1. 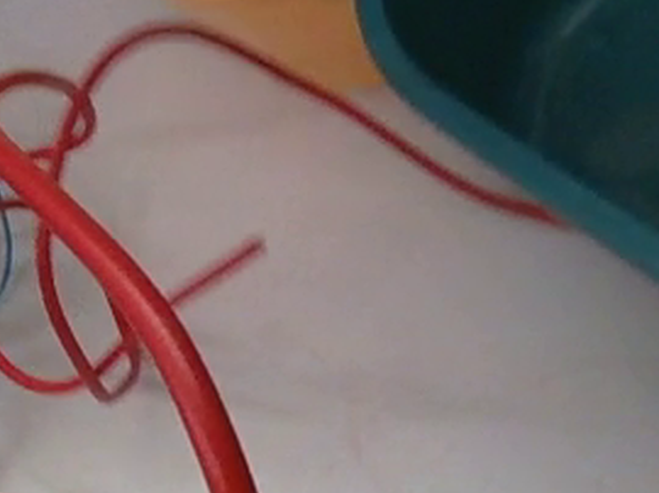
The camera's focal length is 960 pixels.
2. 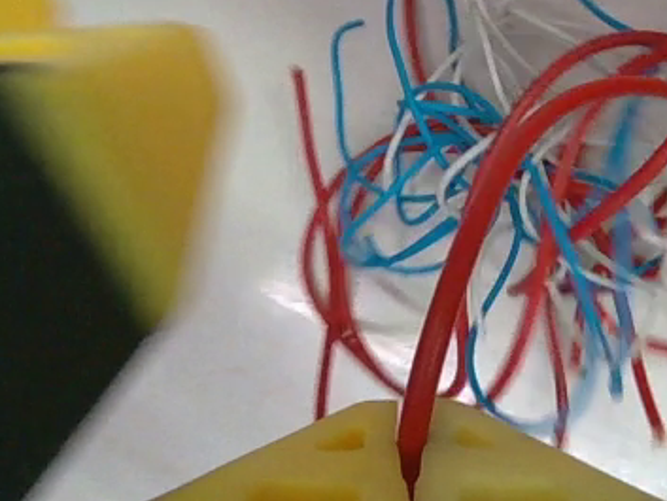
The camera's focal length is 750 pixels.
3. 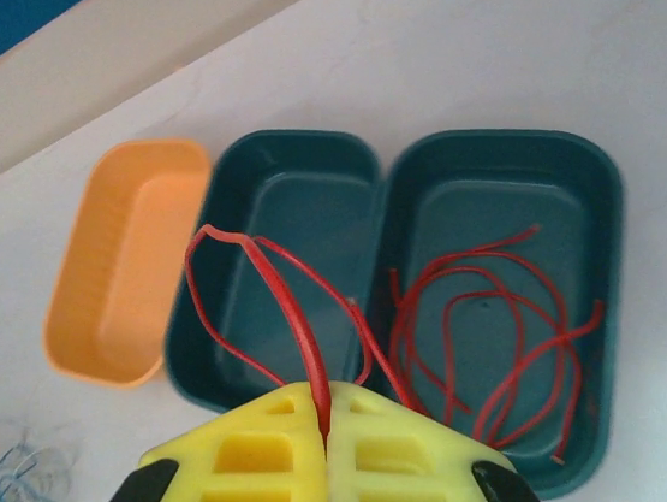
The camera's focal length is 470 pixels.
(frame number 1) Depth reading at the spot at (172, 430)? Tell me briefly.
About 9.8 inches from the camera.
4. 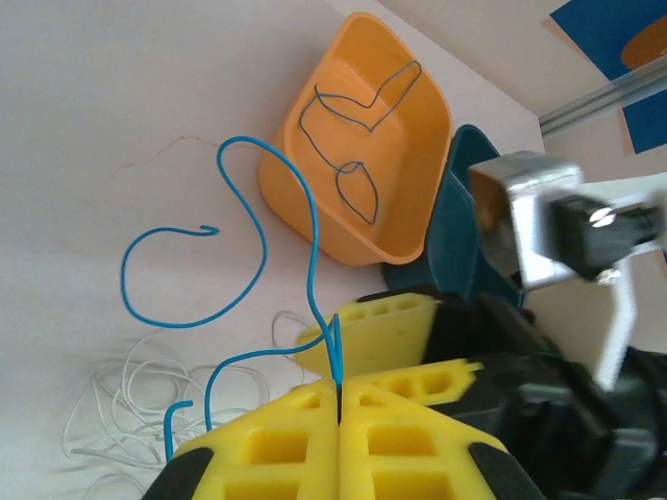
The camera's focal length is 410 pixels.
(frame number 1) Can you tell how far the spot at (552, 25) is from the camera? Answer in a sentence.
I'd estimate 9.0 inches.
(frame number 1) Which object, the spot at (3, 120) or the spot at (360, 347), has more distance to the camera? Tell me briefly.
The spot at (3, 120), I'd say.
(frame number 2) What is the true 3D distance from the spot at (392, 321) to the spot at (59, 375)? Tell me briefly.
~6.3 inches
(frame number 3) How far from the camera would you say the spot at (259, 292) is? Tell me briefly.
17.8 inches or so.
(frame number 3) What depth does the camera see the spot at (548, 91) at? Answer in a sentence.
The camera is 16.2 inches from the spot at (548, 91).
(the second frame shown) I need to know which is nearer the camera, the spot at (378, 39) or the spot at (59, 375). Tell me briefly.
The spot at (59, 375).
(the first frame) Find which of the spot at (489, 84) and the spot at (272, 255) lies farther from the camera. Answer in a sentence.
That would be the spot at (272, 255).
